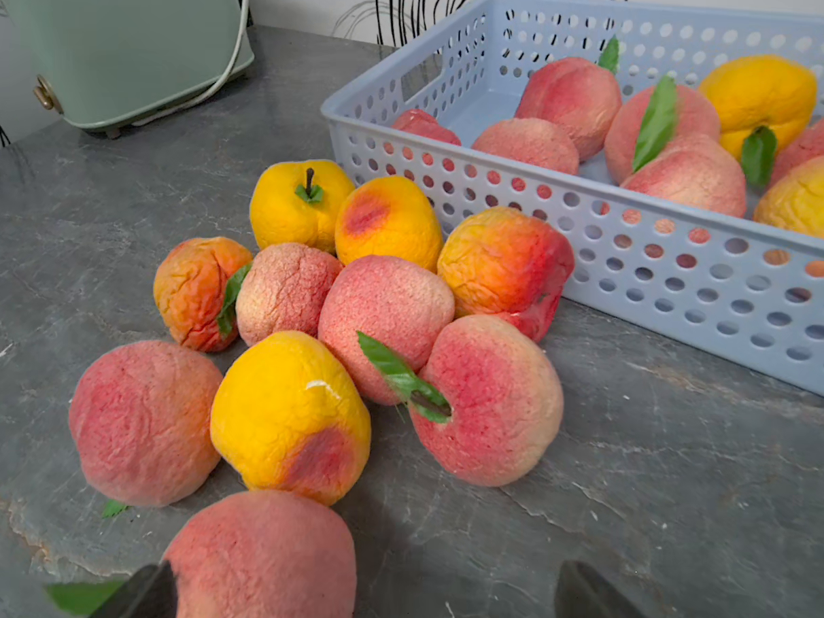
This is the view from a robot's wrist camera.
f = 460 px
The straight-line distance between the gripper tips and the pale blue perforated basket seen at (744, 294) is twenty-two centimetres.
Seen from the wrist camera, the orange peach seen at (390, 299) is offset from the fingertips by one centimetre right.
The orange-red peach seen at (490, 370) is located ten centimetres from the end effector's fingertips.
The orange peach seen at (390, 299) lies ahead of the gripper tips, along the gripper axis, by thirteen centimetres.
